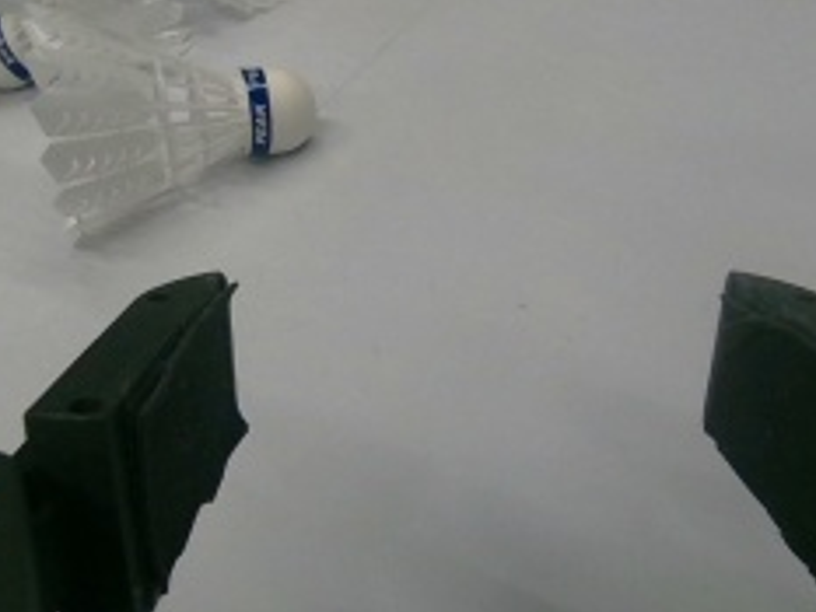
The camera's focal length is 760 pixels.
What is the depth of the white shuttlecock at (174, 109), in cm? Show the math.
Actual size: about 6.8 cm
Edge pixels: (46, 163), (269, 70)
Apparent size = sqrt((269 - 46)^2 + (163 - 70)^2) = 242 px
Distance = focal length * actual size / apparent size = 760 * 6.8 / 242 = 21.4 cm
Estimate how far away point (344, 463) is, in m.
0.155
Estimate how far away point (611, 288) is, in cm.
18.0
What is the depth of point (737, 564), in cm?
13.0
